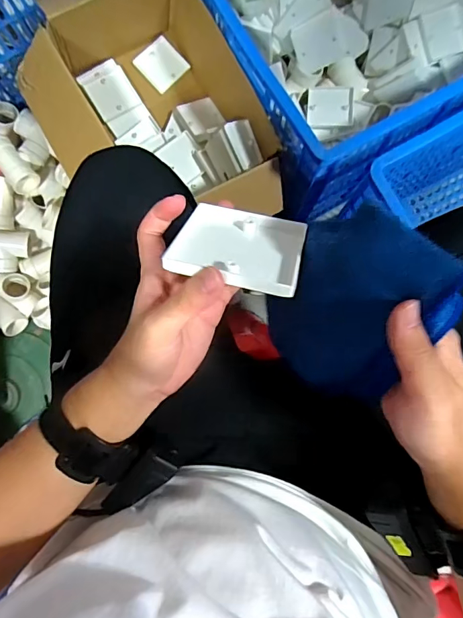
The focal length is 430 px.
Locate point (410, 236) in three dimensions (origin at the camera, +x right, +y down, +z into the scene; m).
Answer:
(0.100, -0.040, 0.239)

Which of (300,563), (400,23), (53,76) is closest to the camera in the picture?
(300,563)

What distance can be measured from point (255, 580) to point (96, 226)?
35.4 centimetres

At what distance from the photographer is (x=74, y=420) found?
312 mm

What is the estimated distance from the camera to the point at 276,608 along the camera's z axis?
26.8 cm

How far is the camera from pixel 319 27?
0.763 meters

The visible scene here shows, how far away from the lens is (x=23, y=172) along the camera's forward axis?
2.794 ft

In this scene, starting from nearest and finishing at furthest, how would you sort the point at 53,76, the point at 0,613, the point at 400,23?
1. the point at 0,613
2. the point at 53,76
3. the point at 400,23

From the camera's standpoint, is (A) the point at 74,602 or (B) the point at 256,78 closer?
(A) the point at 74,602

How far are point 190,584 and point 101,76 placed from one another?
85.8 centimetres

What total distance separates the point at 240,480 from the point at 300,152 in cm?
54.8

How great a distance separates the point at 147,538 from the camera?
28.8cm

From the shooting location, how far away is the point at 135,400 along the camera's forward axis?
314mm

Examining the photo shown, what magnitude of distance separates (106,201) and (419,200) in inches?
31.95

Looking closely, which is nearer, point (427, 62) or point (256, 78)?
point (256, 78)

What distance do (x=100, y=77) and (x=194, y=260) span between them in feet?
2.339

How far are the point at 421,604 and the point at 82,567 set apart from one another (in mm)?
298

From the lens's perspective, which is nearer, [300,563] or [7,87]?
[300,563]

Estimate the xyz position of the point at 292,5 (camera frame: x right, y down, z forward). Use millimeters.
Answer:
(105, -517, 732)

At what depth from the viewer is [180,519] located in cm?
31.8

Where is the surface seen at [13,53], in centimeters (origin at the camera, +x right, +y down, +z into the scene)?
(-40.9, -47.9, 80.7)

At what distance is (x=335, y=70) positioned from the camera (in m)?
0.823

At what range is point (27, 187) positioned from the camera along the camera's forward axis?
862mm
